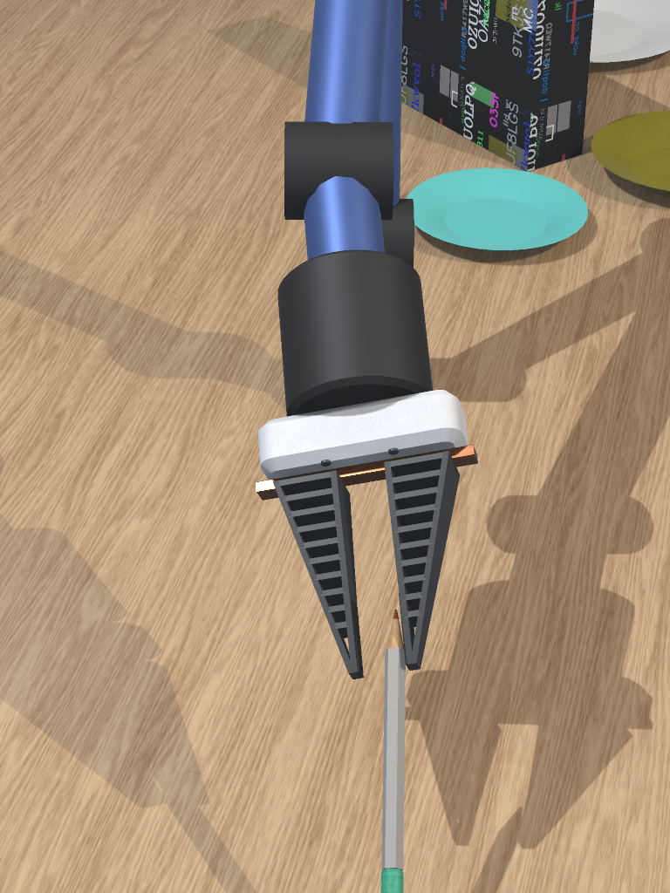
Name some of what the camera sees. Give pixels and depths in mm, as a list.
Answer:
- pencil (393, 762): 959 mm

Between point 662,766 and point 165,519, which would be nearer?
point 662,766

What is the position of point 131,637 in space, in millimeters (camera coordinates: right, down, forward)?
(-115, 107, 1172)

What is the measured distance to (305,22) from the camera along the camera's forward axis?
1948 mm

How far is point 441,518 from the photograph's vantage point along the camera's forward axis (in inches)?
39.47

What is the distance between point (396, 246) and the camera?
4.255 ft

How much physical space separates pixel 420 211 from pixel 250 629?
514 mm

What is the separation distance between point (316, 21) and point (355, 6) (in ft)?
0.079

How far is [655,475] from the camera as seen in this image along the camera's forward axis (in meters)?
1.313

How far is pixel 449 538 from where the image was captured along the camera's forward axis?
4.116 feet

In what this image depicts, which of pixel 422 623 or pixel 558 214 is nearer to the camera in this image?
pixel 422 623

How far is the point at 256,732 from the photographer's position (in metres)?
1.105

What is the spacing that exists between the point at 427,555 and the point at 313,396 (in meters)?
0.096

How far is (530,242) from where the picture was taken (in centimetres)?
155.2

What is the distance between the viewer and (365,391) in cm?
101.8

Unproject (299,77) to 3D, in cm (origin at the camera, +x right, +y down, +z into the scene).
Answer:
(-3.1, -32.7, 183.9)

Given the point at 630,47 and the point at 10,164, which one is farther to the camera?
the point at 630,47

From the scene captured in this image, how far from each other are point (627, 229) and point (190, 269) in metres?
0.339
